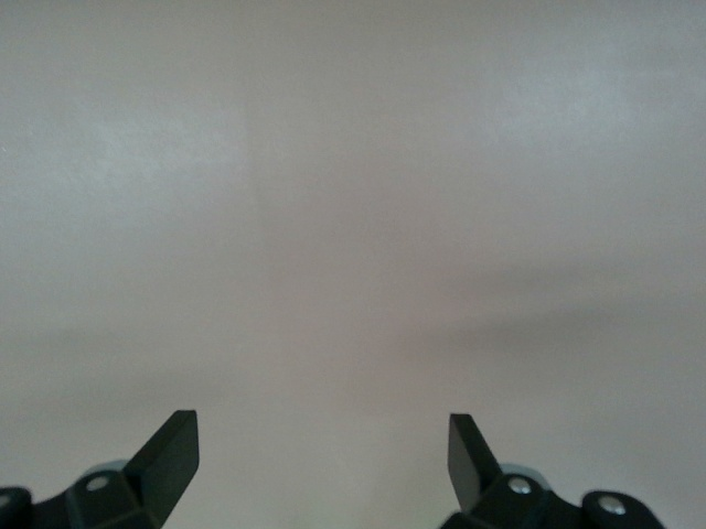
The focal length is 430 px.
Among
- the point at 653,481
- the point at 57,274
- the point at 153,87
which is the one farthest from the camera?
the point at 653,481

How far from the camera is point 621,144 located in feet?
1.749

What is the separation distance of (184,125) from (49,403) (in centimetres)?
41.4

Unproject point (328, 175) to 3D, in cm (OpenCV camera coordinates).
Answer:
(-3.4, -11.2, 52.9)

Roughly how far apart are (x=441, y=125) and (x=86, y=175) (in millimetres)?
442

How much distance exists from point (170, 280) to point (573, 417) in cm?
57.6

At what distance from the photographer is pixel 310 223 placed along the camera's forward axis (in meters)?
0.537

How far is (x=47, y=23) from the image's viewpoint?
493 mm

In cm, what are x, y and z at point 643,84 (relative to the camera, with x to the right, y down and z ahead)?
(35.6, -22.5, 52.2)

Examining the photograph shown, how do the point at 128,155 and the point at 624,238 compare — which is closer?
the point at 128,155

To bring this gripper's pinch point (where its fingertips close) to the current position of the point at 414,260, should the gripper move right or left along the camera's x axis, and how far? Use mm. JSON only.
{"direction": "right", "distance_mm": 86}

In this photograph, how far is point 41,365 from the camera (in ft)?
1.831

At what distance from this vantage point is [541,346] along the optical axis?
0.573 m

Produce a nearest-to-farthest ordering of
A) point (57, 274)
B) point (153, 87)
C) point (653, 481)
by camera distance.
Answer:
point (153, 87) → point (57, 274) → point (653, 481)

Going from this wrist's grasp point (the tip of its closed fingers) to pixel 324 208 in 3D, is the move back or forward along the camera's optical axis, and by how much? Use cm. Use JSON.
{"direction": "forward", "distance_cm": 37.1}

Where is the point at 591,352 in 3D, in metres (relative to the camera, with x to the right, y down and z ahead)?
(0.321, 0.117, 0.576)

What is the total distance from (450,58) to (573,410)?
495 mm

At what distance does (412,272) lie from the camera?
55.2 cm

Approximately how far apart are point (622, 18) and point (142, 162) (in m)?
0.608

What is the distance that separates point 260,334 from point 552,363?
1.292ft

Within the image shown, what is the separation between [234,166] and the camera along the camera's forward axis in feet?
1.721

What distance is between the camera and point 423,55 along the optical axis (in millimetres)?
510

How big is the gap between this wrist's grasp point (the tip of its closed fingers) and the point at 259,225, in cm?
40.4

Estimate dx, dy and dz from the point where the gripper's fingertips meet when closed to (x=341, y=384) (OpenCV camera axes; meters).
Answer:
(-0.008, 0.099, 0.411)

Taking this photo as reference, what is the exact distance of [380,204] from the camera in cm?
53.6
